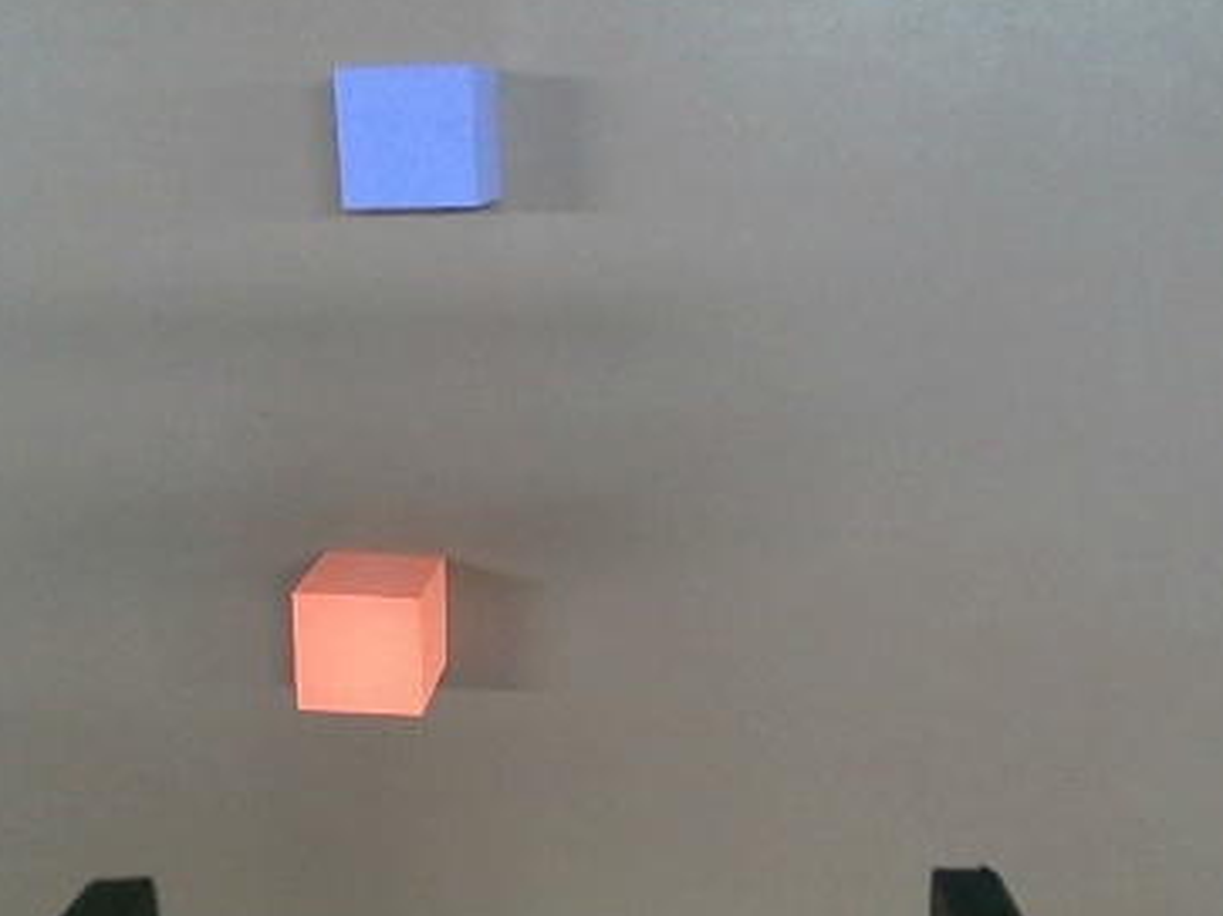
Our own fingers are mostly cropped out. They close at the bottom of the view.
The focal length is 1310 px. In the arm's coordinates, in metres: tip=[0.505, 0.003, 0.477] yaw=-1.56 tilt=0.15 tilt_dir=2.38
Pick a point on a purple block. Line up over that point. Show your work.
Purple block: pixel (413, 133)
Where the gripper would land: (702, 323)
Gap right in the image ≈ -0.120 m
Gap up in the image ≈ 0.091 m
Image right, in the arm's axes = (cos(yaw), sin(yaw)) = (cos(-1.56), sin(-1.56)) = (0.011, -1.000)
Image up, in the arm's axes = (-sin(yaw), cos(yaw)) = (1.000, 0.011)
Move = gap right × image right + gap up × image up = -0.120 × (0.011, -1.000) + 0.091 × (1.000, 0.011) = (0.090, 0.121) m
Goal = tip + move = (0.505, 0.003) + (0.090, 0.121) = (0.595, 0.124) m
Length of the move = √(0.090² + 0.121²) = 0.151 m
Already lined up (within 0.02 m)? 0.151 ≥ 0.02, so no
